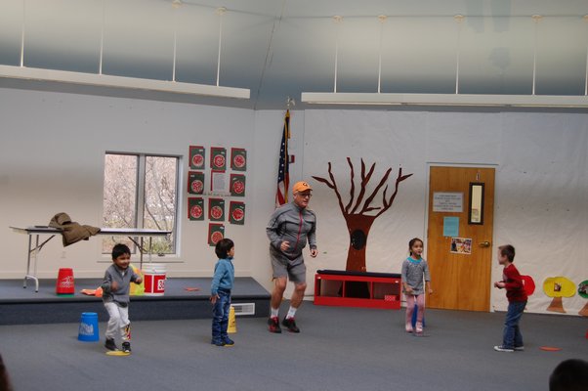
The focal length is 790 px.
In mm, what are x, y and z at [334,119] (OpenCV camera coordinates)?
(573, -1070, 11117)

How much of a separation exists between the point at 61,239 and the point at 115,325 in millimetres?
3762

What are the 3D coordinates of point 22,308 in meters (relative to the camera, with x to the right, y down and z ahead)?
(-2.83, 1.18, 8.21)

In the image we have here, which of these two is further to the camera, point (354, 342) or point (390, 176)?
point (390, 176)

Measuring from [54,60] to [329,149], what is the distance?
3868 mm

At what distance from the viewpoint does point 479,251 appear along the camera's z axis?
1069cm

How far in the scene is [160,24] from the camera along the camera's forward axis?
920 cm

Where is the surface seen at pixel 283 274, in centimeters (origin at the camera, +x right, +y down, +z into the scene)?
(-11, 84, 841)

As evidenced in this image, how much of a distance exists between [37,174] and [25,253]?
1032mm

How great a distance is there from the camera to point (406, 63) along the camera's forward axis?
10008 mm

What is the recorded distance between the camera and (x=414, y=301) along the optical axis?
339 inches

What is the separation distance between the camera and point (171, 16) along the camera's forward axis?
29.6 feet

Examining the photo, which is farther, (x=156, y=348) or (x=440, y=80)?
(x=440, y=80)

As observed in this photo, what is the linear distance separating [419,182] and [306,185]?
2.95 metres

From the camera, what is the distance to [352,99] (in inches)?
327

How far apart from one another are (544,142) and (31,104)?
6.86 m

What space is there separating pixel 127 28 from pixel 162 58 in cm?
90

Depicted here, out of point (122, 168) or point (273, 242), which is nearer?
point (273, 242)

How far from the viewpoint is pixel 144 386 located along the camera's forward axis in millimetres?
5703

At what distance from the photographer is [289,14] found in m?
9.09

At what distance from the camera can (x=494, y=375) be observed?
6.59 m
